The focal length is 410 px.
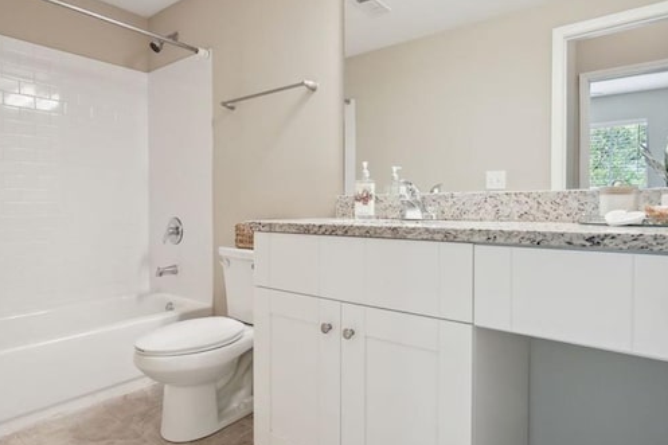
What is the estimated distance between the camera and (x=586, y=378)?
1345 millimetres

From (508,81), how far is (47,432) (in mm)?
2334

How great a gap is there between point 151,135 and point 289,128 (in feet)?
4.45

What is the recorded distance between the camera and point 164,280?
109 inches

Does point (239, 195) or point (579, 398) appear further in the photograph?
point (239, 195)

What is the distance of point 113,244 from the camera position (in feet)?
9.01

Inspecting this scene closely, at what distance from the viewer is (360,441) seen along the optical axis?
1211 mm

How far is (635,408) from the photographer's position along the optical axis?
1.27m

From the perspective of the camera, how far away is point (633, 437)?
1278 millimetres

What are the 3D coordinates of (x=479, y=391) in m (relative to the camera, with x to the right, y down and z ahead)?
(0.36, 0.42, 1.04)

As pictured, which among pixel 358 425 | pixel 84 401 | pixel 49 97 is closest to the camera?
pixel 358 425

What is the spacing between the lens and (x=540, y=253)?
905 mm

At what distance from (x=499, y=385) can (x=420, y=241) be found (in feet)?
1.54

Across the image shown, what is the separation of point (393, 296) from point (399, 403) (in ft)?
0.94

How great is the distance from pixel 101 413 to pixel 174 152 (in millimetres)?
1555

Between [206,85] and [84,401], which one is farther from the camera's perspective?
[206,85]

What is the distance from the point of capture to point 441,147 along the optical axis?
62.6 inches

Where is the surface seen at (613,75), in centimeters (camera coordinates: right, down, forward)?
(85, -45, 126)

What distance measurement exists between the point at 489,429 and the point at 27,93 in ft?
9.27

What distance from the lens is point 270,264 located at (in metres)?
1.43

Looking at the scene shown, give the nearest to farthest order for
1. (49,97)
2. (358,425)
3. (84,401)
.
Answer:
(358,425) → (84,401) → (49,97)

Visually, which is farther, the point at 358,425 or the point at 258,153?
the point at 258,153

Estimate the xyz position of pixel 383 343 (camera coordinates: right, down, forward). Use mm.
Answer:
(135, 330, 1150)
